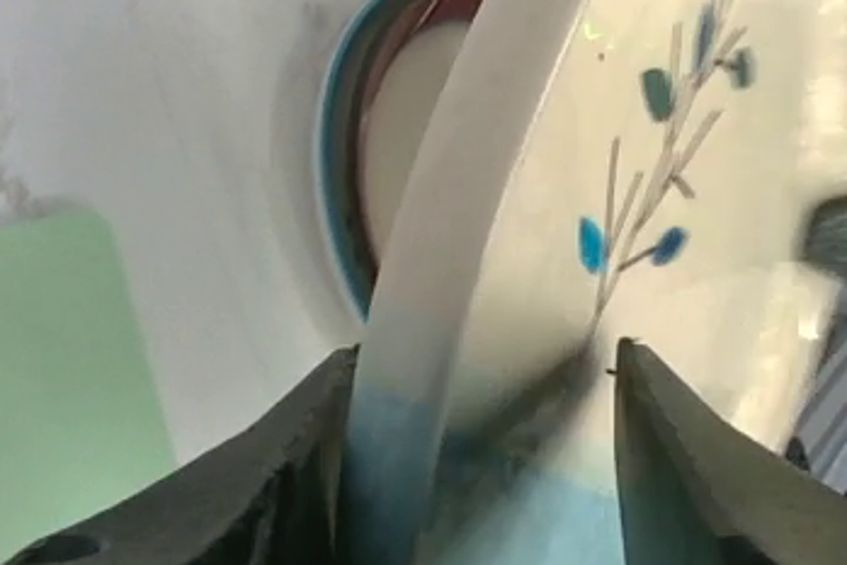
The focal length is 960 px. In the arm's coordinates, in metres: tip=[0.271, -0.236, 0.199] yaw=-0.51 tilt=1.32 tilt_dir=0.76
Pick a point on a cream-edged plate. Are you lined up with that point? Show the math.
Cream-edged plate: pixel (668, 83)
Going straight down, the gripper lands at: (491, 369)
Offset right in the picture ~ 0.023 m
Offset up in the picture ~ 0.052 m
Picture right, in the arm's axes = (cos(yaw), sin(yaw)) = (cos(-0.51), sin(-0.51)) = (0.873, -0.488)
Picture up, in the arm's axes = (-sin(yaw), cos(yaw)) = (0.488, 0.873)
Move = offset right * picture right + offset up * picture up = 0.023 * (0.873, -0.488) + 0.052 * (0.488, 0.873) = (0.045, 0.034) m
Target = tip + move = (0.271, -0.236) + (0.045, 0.034) = (0.316, -0.202) m
Distance to move = sqrt(0.045**2 + 0.034**2) = 0.056 m
Lined up (within 0.02 m)? 0.056 >= 0.02, so no
